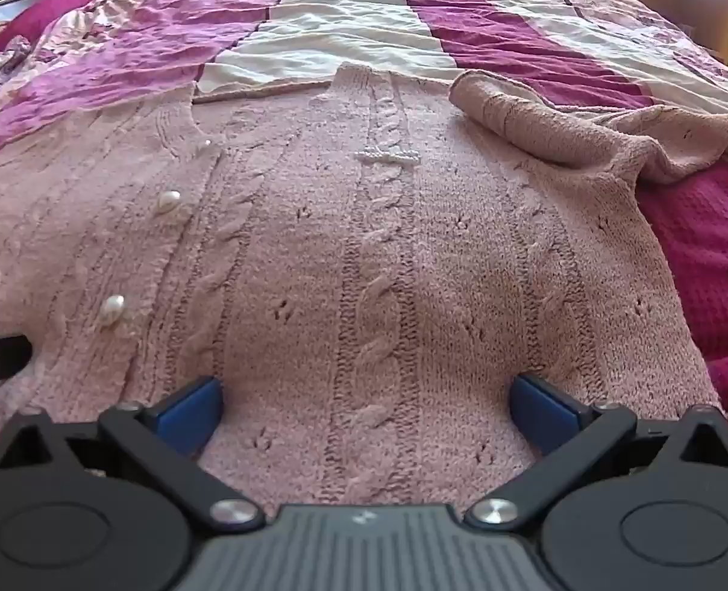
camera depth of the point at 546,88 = 345 millimetres
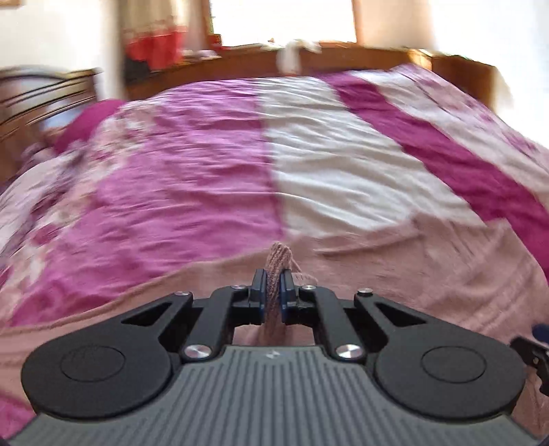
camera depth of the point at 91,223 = 405 millimetres
